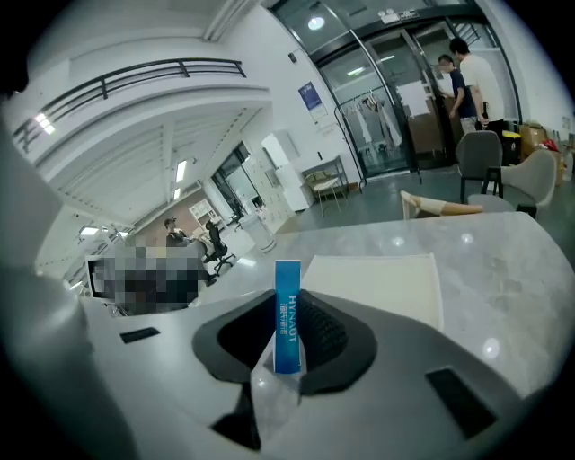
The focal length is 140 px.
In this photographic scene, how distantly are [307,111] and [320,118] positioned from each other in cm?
27.1

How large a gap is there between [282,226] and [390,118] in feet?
10.006

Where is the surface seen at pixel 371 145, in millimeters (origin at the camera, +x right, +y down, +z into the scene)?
(1546, -1504, 2073)

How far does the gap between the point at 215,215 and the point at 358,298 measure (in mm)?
6086

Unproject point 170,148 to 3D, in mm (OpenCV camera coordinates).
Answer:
(-2144, -1406, 1802)

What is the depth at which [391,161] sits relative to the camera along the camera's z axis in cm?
205.5

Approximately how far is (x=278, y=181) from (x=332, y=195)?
1.199m

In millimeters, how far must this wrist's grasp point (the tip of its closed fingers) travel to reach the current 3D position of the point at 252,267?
515

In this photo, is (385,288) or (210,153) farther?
(210,153)

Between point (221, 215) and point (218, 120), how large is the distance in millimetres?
3805

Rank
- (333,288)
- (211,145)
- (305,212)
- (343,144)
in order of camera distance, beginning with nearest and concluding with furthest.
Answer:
(333,288) → (343,144) → (305,212) → (211,145)

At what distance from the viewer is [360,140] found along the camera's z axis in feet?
6.969

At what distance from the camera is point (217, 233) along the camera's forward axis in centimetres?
284.1

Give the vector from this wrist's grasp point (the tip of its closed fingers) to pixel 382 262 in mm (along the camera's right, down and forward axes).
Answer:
(184, 17, 116)

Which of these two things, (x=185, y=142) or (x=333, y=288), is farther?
(x=185, y=142)

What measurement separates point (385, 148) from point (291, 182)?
193.3 cm

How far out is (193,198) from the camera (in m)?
4.791

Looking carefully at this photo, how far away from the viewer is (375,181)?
2334mm

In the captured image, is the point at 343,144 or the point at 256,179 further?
the point at 256,179

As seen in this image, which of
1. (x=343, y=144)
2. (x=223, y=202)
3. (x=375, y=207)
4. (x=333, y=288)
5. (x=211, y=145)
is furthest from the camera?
(x=223, y=202)

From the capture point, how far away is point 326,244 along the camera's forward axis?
473 millimetres

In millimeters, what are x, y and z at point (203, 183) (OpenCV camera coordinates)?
(-3421, -1708, 4843)

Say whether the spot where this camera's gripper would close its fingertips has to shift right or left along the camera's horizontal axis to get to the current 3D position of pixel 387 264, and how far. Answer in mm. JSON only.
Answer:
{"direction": "right", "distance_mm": 189}

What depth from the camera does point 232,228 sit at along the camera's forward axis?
5441 mm

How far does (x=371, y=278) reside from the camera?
209 millimetres

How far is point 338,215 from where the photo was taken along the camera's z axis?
2028 mm

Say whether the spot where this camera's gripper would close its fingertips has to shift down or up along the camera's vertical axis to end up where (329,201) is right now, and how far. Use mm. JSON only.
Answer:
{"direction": "up", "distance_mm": 536}
